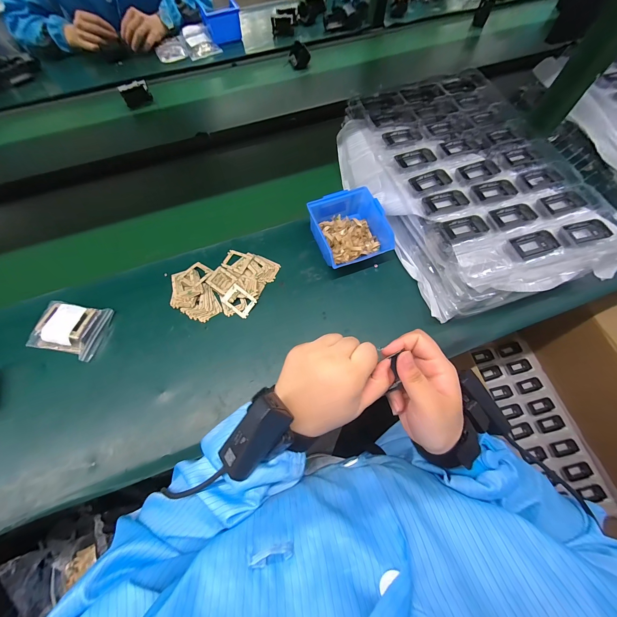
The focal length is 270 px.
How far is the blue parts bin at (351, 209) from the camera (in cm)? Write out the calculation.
Opposite edges: (314, 238), (385, 213)
Real size ≈ 14.1 cm
Apparent size = √((385 - 314)² + (238 - 213)²) = 75 px
Distance from the camera = focal length · real size / apparent size = 270 · 14.1 / 75 = 50.8 cm
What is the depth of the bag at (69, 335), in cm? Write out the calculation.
Opposite edges: (38, 320), (105, 338)
Real size ≈ 11.4 cm
Apparent size = √((105 - 38)² + (338 - 320)²) = 69 px
Distance from the camera = focal length · real size / apparent size = 270 · 11.4 / 69 = 44.6 cm
